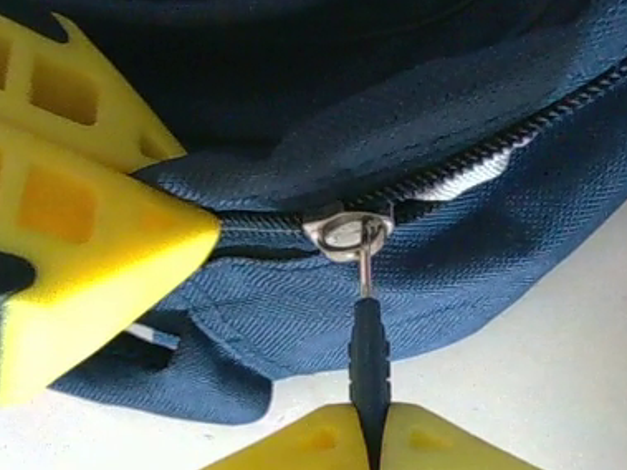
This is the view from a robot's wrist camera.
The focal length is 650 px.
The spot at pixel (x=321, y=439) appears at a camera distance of eight centimetres.
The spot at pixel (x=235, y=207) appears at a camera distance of eleven centimetres.
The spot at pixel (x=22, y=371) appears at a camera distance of ten centimetres.
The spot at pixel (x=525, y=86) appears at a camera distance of nine centimetres.
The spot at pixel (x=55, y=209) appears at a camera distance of nine centimetres.
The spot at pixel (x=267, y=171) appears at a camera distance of ten centimetres.
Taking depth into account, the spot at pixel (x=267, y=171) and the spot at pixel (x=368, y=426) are four centimetres apart.
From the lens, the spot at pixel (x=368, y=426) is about nine centimetres away.
